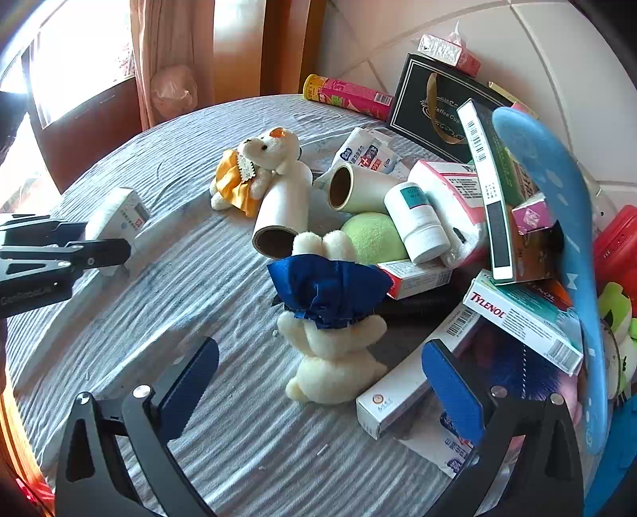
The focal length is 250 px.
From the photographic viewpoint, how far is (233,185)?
22.3 centimetres

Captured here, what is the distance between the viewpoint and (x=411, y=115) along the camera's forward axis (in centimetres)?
38.6

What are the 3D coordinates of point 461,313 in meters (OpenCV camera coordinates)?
(0.114, 0.035, 0.170)

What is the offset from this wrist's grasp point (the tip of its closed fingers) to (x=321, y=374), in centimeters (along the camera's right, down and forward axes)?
(0.1, 2.7, 1.1)

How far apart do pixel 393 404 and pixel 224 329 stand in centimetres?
13.4

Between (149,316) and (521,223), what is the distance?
29.4 centimetres

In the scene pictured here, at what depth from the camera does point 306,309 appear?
137 mm

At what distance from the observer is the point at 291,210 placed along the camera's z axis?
7.91 inches

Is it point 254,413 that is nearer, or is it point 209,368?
point 209,368

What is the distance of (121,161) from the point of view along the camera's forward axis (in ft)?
0.965

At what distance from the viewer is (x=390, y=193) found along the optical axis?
0.183 metres

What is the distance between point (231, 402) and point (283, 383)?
41mm

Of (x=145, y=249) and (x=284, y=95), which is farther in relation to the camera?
(x=284, y=95)

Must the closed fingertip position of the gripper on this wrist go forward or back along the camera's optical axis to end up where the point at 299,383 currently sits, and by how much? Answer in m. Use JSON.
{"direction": "forward", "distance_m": 0.019}

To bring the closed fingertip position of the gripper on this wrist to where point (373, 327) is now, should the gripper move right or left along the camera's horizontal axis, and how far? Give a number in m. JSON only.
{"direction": "right", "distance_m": 0.033}

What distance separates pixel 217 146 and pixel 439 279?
35.5 centimetres

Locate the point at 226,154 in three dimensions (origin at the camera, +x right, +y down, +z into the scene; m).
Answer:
(-0.097, -0.124, 0.229)

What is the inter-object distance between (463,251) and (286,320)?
0.444 feet

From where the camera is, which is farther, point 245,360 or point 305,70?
point 305,70

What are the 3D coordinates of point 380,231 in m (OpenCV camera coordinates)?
(0.050, -0.031, 0.189)

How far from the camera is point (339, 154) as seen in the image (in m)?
0.249

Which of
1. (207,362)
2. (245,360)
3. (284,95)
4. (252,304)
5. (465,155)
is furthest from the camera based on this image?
(284,95)

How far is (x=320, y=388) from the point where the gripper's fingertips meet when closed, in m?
0.039

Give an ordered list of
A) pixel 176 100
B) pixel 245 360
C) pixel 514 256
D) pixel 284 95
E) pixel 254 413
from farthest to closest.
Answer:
pixel 176 100 > pixel 284 95 > pixel 245 360 > pixel 254 413 > pixel 514 256

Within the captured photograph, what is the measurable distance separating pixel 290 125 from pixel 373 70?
333 millimetres

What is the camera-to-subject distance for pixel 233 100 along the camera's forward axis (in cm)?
66.6

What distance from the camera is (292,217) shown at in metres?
0.196
